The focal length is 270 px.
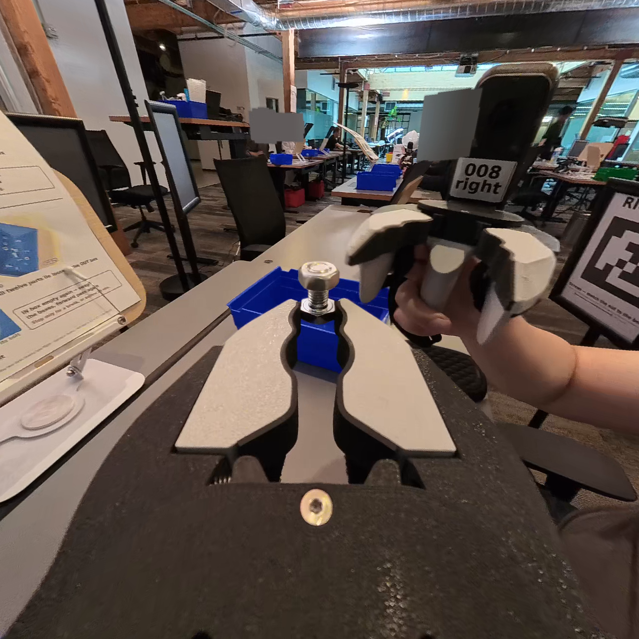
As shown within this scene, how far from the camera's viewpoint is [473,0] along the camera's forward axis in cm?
376.5

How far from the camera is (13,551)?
0.28 metres

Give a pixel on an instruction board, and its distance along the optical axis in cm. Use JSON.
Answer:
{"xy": [52, 276], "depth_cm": 34.6}

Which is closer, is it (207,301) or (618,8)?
(207,301)

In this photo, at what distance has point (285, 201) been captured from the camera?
465.7cm

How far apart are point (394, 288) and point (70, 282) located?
42.4cm

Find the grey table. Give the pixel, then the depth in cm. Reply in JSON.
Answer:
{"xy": [193, 331], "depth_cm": 61.4}

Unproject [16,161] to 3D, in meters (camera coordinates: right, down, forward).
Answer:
(-0.372, -0.194, 0.329)

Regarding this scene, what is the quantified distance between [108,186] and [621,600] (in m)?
3.84

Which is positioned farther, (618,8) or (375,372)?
(618,8)

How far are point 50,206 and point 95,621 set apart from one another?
48.9 cm

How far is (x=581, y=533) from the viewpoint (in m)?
0.35

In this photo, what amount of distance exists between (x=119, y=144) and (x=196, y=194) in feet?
15.44

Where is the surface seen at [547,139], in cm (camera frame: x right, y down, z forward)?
(395.0, -310.4, 463.5)

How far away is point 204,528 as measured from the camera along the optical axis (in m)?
0.05

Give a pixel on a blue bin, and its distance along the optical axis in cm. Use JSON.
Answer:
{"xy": [263, 301], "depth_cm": 63.7}

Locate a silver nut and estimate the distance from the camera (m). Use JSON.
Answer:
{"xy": [316, 307], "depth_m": 0.127}

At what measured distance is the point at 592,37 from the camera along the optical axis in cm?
389.5

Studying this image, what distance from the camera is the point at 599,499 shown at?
1.00 m

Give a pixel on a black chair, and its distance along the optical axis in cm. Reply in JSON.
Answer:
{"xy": [252, 207], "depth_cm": 150.0}

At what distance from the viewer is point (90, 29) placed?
143.28 inches

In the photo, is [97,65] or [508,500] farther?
[97,65]

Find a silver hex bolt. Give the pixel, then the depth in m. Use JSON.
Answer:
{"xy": [318, 278], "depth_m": 0.114}
